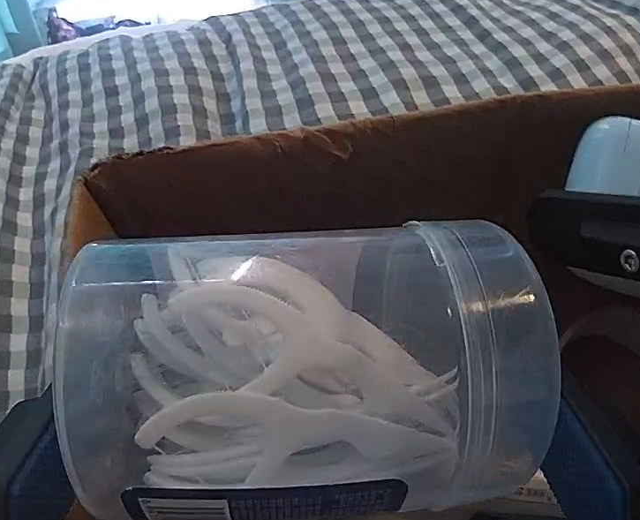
[request] How much further away from here is the surface at <127, 71> than the surface at <90, 508> in inches?
[reply] Around 9.6 in.
[request] Work out how far the surface at <235, 286> is from the camera's viewpoint. I need it in inches.
[reply] Around 3.6 in.
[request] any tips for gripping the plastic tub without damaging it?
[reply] grip gently, don't squeeze hard
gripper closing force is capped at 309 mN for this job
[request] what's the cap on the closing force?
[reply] 309 mN
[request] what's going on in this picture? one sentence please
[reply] a clear plastic container of white floss picks is lying on its side over an open cardboard box, with checkered bedding behind it.
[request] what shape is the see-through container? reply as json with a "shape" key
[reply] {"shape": "cylinder"}
[request] When you look at this picture and think about how far things are from the camera, which would you say is nearer, the surface at <29, 156> or the surface at <174, 3>?
[reply] The surface at <29, 156>.
